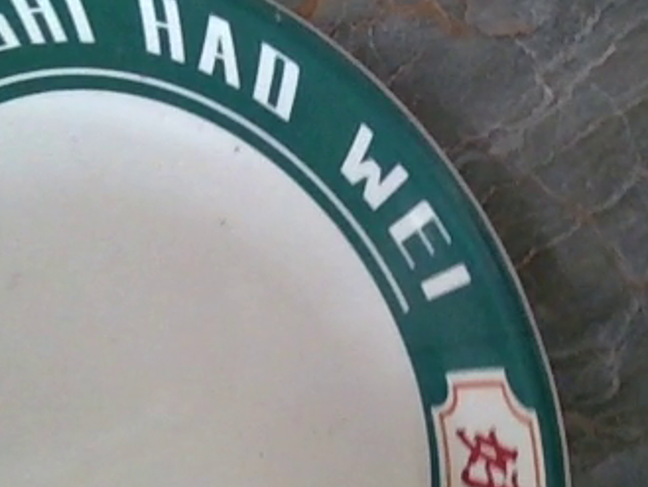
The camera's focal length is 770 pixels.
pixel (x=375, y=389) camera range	12.9 centimeters.
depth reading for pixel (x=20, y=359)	16.3 centimeters.
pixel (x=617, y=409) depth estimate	11.8 centimeters.
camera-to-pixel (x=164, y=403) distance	14.9 centimeters.
